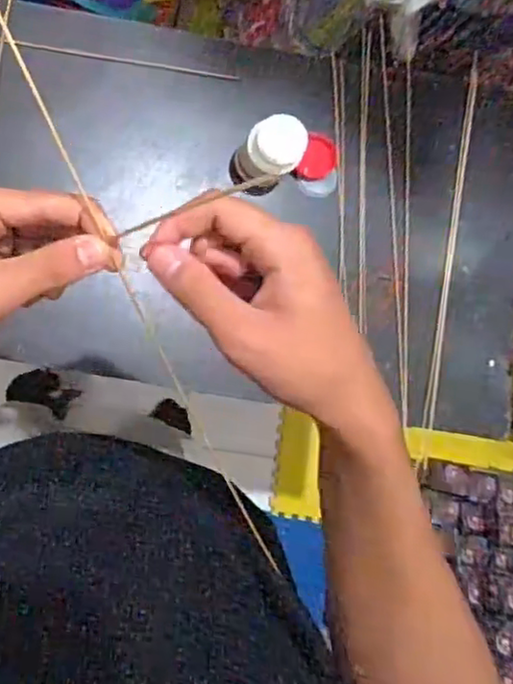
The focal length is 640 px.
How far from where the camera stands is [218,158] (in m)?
0.686

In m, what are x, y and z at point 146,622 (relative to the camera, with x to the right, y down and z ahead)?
(-0.077, 0.172, 0.417)

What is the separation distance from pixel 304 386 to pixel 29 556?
22.5 centimetres

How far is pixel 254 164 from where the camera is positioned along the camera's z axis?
65.0 centimetres

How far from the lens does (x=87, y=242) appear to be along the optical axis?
1.028ft

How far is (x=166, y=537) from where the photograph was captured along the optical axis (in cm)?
45.3

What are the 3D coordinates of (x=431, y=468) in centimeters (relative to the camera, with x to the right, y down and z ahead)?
(31.8, 23.6, 144.7)

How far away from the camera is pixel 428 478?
1.443 meters

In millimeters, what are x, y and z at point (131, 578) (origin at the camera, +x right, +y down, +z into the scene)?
(-90, 151, 429)

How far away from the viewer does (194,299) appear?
0.321 m

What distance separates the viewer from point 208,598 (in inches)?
17.14

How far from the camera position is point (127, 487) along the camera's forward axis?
18.55 inches

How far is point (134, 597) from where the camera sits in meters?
0.422
